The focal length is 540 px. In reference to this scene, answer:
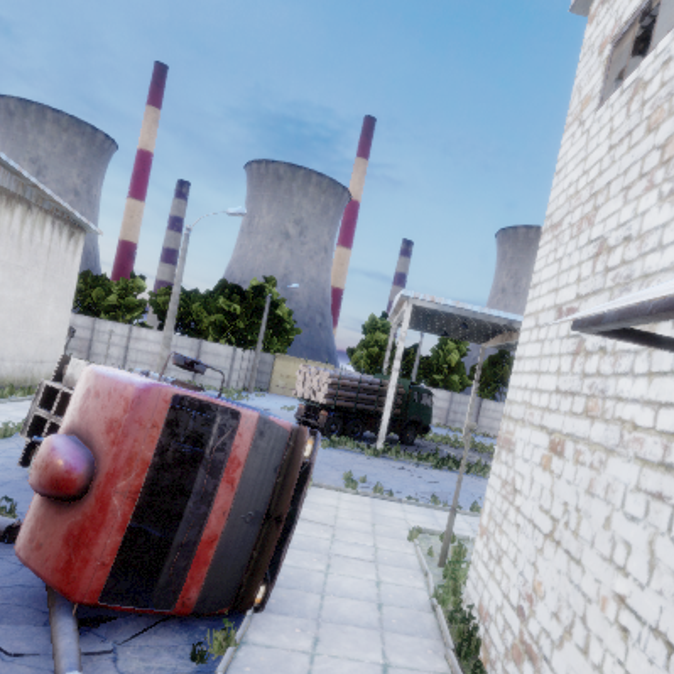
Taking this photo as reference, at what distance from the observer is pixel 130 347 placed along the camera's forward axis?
151ft

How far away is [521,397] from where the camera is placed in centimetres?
844

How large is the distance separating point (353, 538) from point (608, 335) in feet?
35.2

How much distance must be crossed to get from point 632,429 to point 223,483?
5181 mm

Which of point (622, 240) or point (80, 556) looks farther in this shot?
point (80, 556)

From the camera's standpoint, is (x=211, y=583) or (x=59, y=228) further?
(x=59, y=228)

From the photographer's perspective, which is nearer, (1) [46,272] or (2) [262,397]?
(1) [46,272]

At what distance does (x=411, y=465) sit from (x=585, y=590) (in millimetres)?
20562

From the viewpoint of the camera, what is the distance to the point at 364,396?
29746 millimetres

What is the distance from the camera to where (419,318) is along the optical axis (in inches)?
1408

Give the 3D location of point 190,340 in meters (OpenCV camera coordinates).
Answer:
(-11.52, 0.62, 46.11)

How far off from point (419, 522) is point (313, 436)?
7829mm

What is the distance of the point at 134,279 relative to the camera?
4816 centimetres

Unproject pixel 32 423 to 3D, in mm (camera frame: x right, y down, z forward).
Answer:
(-6815, 2081, 13235)

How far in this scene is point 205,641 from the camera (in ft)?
23.1

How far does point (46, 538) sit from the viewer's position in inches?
282

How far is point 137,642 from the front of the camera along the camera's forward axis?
6.80 meters

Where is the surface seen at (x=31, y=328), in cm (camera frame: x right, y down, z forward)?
(-1332, -13, 2630)

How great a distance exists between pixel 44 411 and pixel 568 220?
38.3 feet

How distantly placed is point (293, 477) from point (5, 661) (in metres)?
3.89

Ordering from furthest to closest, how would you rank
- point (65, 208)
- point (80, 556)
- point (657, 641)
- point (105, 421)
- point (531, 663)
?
point (65, 208)
point (105, 421)
point (80, 556)
point (531, 663)
point (657, 641)

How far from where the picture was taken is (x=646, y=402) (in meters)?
4.64

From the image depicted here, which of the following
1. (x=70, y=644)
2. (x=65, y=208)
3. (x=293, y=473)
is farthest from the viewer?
(x=65, y=208)
